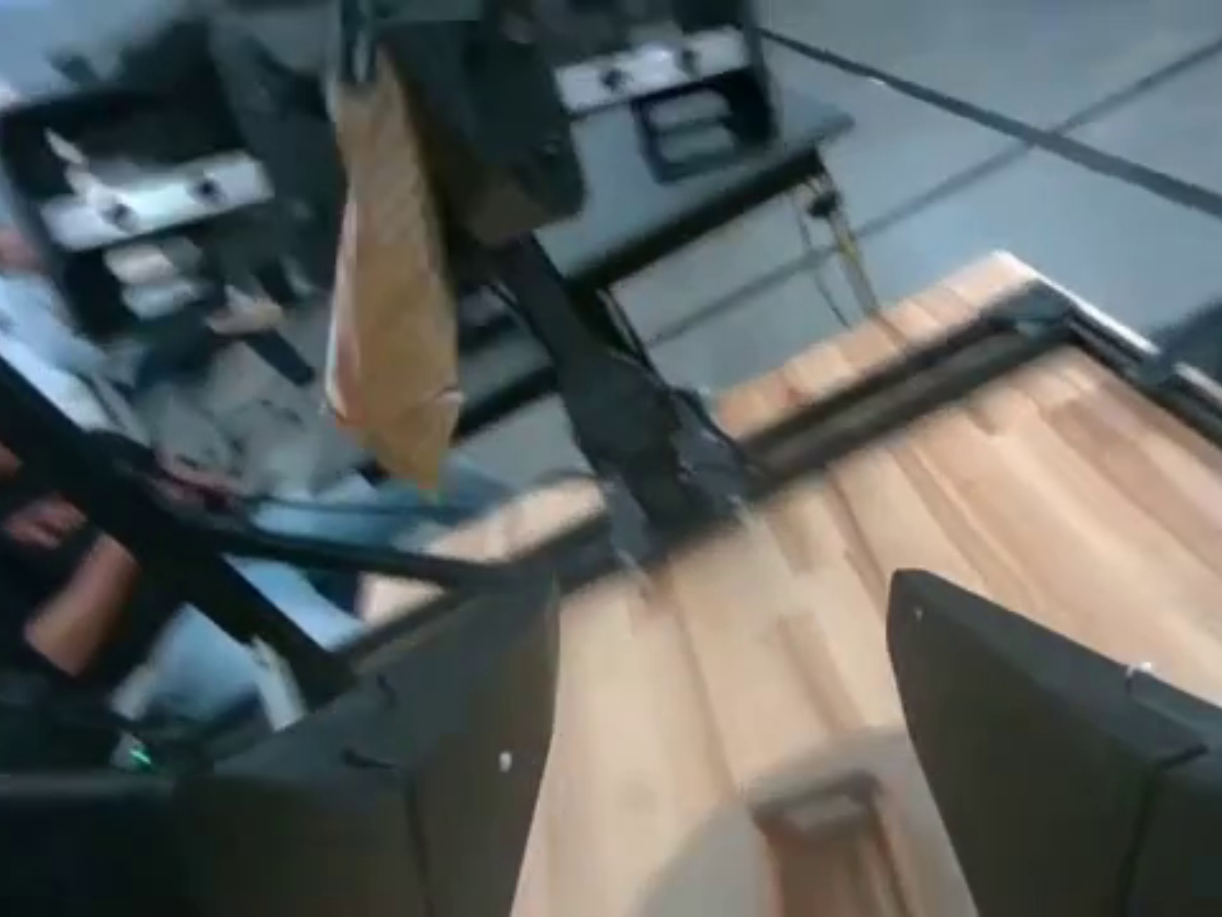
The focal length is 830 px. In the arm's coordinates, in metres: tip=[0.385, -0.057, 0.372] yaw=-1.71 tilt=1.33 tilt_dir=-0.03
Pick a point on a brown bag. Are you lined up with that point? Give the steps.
Brown bag: pixel (388, 266)
Spot straight below the gripper: below the picture
Error right in the picture ≈ -0.046 m
Error up in the picture ≈ 0.067 m
Picture right, in the arm's axes = (cos(yaw), sin(yaw)) = (cos(-1.71), sin(-1.71)) = (-0.139, -0.990)
Picture up, in the arm's axes = (-sin(yaw), cos(yaw)) = (0.990, -0.139)
Move = error right * picture right + error up * picture up = -0.046 * (-0.139, -0.990) + 0.067 * (0.990, -0.139) = (0.073, 0.036) m
Target = tip + move = (0.385, -0.057) + (0.073, 0.036) = (0.458, -0.021) m
Length of the move = sqrt(0.073^2 + 0.036^2) = 0.081 m
Lined up (within 0.02 m)? 0.081 >= 0.02, so no
